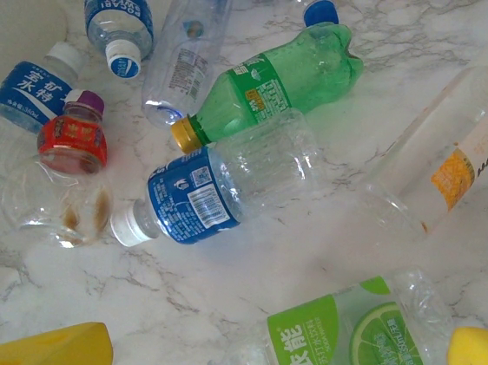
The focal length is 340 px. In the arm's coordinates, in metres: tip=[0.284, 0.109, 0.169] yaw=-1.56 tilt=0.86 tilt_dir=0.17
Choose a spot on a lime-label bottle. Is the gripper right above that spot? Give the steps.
Lime-label bottle: at (347, 346)
Where the gripper would land: (314, 352)
Gap right in the image ≈ 0.017 m
Gap up in the image ≈ 0.003 m
Image right, in the arm's axes = (cos(yaw), sin(yaw)) = (cos(-1.56), sin(-1.56)) = (0.011, -1.000)
Image up, in the arm's axes = (-sin(yaw), cos(yaw)) = (1.000, 0.011)
Move = gap right · image right + gap up · image up = 0.017 · (0.011, -1.000) + 0.003 · (1.000, 0.011) = (0.003, -0.017) m
New position = tip + move = (0.284, 0.109) + (0.003, -0.017) = (0.287, 0.092) m
Length of the move = √(0.003² + (-0.017)²) = 0.017 m
Lined up (within 0.02 m)? 0.017 < 0.02, so yes
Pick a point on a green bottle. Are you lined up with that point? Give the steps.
Green bottle: at (269, 87)
Where the gripper would land: (314, 352)
Gap right in the image ≈ -0.026 m
Gap up in the image ≈ 0.182 m
Image right, in the arm's axes = (cos(yaw), sin(yaw)) = (cos(-1.56), sin(-1.56)) = (0.011, -1.000)
Image up, in the arm's axes = (-sin(yaw), cos(yaw)) = (1.000, 0.011)
Move = gap right · image right + gap up · image up = -0.026 · (0.011, -1.000) + 0.182 · (1.000, 0.011) = (0.182, 0.028) m
New position = tip + move = (0.284, 0.109) + (0.182, 0.028) = (0.466, 0.137) m
Length of the move = √(0.182² + 0.028²) = 0.184 m
Lined up (within 0.02 m)? 0.184 ≥ 0.02, so no
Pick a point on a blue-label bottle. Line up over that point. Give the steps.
Blue-label bottle: at (222, 185)
Where the gripper would land: (314, 352)
Gap right in the image ≈ -0.057 m
Gap up in the image ≈ 0.104 m
Image right, in the arm's axes = (cos(yaw), sin(yaw)) = (cos(-1.56), sin(-1.56)) = (0.011, -1.000)
Image up, in the arm's axes = (-sin(yaw), cos(yaw)) = (1.000, 0.011)
Move = gap right · image right + gap up · image up = -0.057 · (0.011, -1.000) + 0.104 · (1.000, 0.011) = (0.103, 0.058) m
New position = tip + move = (0.284, 0.109) + (0.103, 0.058) = (0.387, 0.167) m
Length of the move = √(0.103² + 0.058²) = 0.118 m
Lined up already (within 0.02 m)? 0.118 ≥ 0.02, so no
